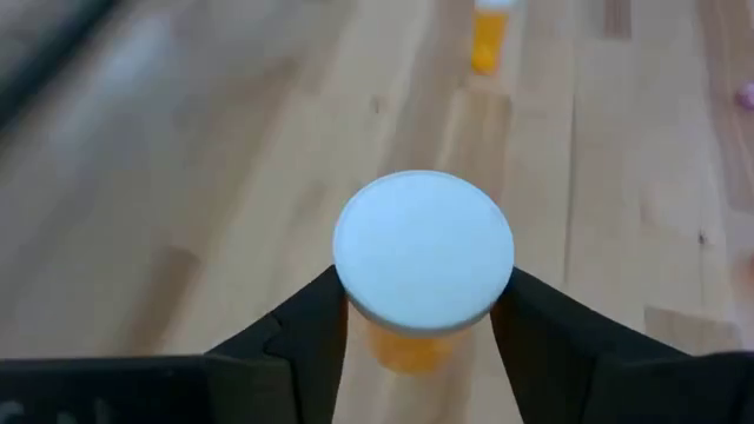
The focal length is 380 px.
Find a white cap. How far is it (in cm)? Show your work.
Pixel: (422, 239)
Opposite edges: (333, 253), (513, 253)
Apparent span = 513 − 333 = 180 px
True span ≈ 4.4 cm
Distance from the camera = focal length × true span ÷ apparent span = 380 × 4.4 ÷ 180 = 9.3 cm
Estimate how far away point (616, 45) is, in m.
0.312
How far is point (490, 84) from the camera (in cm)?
30.2
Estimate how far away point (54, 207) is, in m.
0.278
